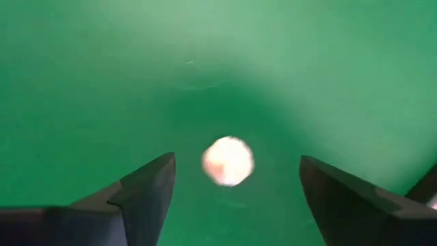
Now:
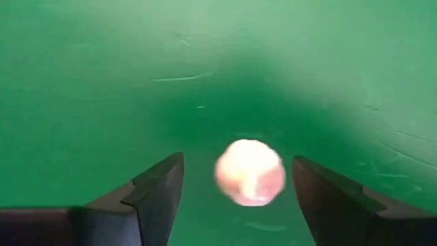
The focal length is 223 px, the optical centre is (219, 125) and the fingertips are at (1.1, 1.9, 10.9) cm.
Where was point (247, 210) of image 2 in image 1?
[223, 191]
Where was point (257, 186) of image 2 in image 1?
[232, 172]
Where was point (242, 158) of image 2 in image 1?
[224, 151]
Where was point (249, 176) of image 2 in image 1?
[227, 165]
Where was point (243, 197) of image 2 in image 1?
[221, 181]
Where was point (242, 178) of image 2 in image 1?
[222, 166]
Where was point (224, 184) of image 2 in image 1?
[209, 170]
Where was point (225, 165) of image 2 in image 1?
[211, 156]
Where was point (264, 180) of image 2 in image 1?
[238, 168]
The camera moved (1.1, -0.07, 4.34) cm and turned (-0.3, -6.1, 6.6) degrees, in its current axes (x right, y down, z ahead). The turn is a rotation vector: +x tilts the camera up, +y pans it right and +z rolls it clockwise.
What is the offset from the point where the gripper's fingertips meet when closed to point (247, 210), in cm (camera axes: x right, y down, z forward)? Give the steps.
Match in image 1: (223, 191)
Lens distortion: small
With the camera's turn undone = (223, 191) rotated by (0.3, 6.1, -6.6) degrees = (254, 188)
Shift in y = 188 - 210 = -22 px
Pixels from centre = 188 - 125 = 63 px
Depth = (focal length × move down - pixels from centre × move ahead) / shift = (223 × (-0.07) - 63 × 4.34) / (-22) = (-15.61 - 273.42) / (-22) = -289.03 / (-22) = 13.1 cm
Right of the camera = (x - centre x) × depth / focal length = (247 - 219) × 13.1 / 223 = 1.6 cm
Down from the camera = (y - centre y) × depth / focal length = (210 - 125) × 13.1 / 223 = 5.0 cm
From the fingertips = (right, down, depth) - fingertips = (1.6, 5.0, 13.1) - (1.1, 1.9, 10.9) = (0.5, 3.1, 2.2) cm
Would closing now pinch that exact spot? no
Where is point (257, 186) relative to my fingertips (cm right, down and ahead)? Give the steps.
Match in image 1: (232, 172)
Lens distortion: small
With the camera's turn undone = (232, 172) rotated by (0.3, 6.1, -6.6) degrees = (261, 168)
Shift in y = 168 - 186 = -18 px
Pixels from centre = 168 - 125 = 43 px
Depth = (focal length × move down - pixels from centre × move ahead) / shift = (223 × (-0.07) - 43 × 4.34) / (-18) = (-15.61 - 186.62) / (-18) = -202.23 / (-18) = 11.2 cm
Right of the camera = (x - centre x) × depth / focal length = (257 - 219) × 11.2 / 223 = 1.9 cm
Down from the camera = (y - centre y) × depth / focal length = (186 - 125) × 11.2 / 223 = 3.1 cm
From the fingertips = (right, down, depth) - fingertips = (1.9, 3.1, 11.2) - (1.1, 1.9, 10.9) = (0.8, 1.2, 0.3) cm
Would closing now pinch that exact spot? maybe
